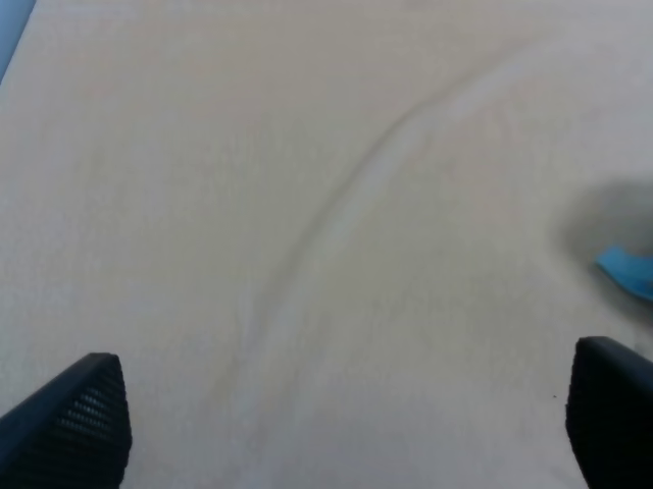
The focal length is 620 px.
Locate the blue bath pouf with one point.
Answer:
[628,271]

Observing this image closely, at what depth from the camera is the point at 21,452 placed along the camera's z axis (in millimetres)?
84

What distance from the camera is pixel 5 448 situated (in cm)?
8.3

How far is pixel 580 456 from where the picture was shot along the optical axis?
0.117 m

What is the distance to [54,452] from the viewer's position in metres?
0.092

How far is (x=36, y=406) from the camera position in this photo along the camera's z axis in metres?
0.095

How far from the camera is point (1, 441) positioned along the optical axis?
3.35 inches
